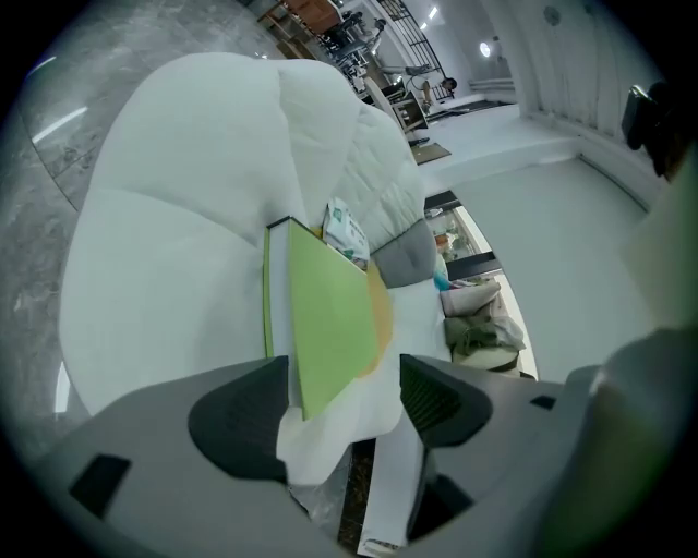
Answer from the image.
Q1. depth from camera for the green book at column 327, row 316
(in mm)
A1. 166 mm.

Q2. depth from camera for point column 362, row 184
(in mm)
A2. 401 mm.

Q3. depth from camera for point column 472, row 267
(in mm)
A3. 907 mm.

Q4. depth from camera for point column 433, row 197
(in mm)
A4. 1476 mm.

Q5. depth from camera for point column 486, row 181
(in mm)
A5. 1147 mm.

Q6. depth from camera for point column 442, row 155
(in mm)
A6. 1426 mm.

